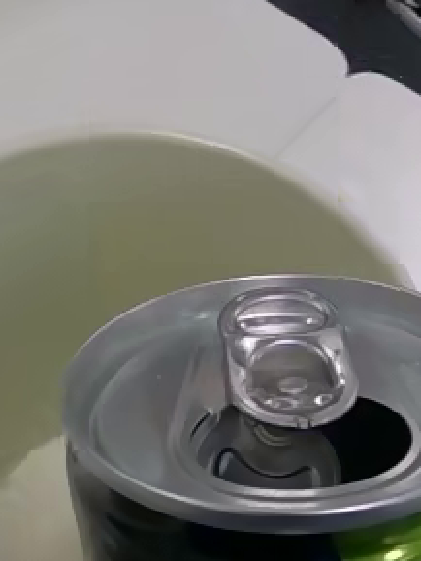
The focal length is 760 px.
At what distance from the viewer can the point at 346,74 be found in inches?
28.47

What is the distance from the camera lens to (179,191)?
0.326 metres

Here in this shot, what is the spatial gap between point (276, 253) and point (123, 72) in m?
0.385

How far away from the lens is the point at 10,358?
1.211 ft

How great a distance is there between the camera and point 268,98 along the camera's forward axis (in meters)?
0.683

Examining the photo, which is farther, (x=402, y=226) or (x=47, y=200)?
(x=402, y=226)

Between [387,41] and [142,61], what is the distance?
1702 mm

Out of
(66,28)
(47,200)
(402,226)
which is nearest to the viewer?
(47,200)

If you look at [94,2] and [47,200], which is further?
[94,2]

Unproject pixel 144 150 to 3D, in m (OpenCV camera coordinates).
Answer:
(-0.025, -0.051, 0.314)

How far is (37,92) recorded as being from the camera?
63.7 cm

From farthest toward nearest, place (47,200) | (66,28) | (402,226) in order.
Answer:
(66,28)
(402,226)
(47,200)

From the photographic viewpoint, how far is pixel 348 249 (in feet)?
1.009

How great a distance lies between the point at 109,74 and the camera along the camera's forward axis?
662 millimetres

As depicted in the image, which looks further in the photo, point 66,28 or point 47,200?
point 66,28

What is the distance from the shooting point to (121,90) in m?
0.653

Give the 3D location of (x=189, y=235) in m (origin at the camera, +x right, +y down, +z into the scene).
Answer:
(-0.009, -0.019, 0.342)

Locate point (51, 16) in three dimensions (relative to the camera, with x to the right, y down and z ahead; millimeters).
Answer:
(-135, -226, 692)

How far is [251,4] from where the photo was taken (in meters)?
0.755

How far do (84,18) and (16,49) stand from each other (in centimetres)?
7.3

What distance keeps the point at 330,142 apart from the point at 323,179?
0.153 feet

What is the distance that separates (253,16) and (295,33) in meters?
0.044

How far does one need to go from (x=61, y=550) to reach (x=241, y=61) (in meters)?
0.460
